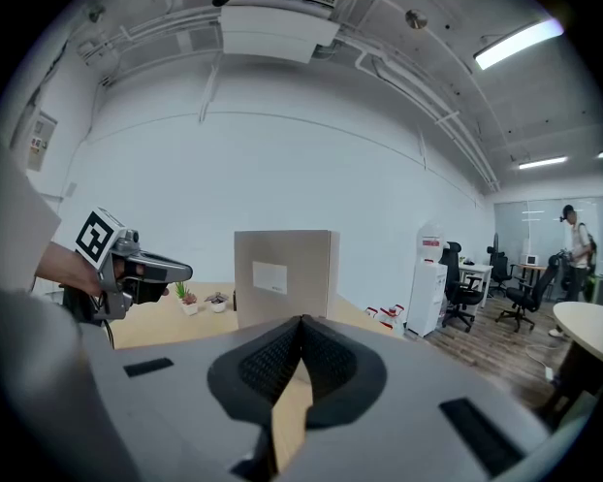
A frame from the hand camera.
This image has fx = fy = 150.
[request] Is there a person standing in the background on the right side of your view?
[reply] Yes, there is.
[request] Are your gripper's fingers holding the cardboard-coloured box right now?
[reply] No, they aren't.
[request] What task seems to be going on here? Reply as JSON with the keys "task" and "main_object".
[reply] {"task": "handling a box on a table with two grippers", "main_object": "box with a white label"}
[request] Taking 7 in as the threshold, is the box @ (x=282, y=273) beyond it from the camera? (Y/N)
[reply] Y.
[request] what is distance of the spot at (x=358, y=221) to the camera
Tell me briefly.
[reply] Relative to the camera, the spot at (x=358, y=221) sits at a depth of 47 in.
